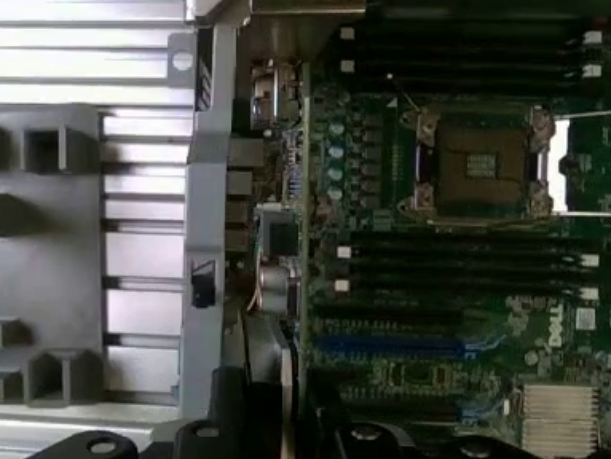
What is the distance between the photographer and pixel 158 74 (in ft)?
1.397

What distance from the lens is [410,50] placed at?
0.410 metres

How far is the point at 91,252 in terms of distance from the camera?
418 mm

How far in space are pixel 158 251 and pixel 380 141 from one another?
0.165 metres

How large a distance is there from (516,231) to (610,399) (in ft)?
0.393

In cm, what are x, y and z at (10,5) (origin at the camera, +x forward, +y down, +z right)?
(42.2, -16.0, -20.9)

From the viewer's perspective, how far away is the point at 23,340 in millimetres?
412

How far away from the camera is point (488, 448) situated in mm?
112

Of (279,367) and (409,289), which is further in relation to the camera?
(409,289)

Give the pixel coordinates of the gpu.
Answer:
(265,378)

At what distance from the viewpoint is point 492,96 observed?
413 mm

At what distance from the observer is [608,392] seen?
41.6 cm

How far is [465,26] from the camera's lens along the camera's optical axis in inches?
16.23

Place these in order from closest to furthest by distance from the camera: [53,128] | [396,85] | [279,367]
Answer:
[279,367], [53,128], [396,85]

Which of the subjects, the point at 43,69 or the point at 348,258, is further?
the point at 43,69

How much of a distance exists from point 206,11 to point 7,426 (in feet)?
1.071

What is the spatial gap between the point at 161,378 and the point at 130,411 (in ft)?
0.107

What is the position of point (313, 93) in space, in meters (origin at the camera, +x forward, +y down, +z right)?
(0.407, -0.088, 0.004)
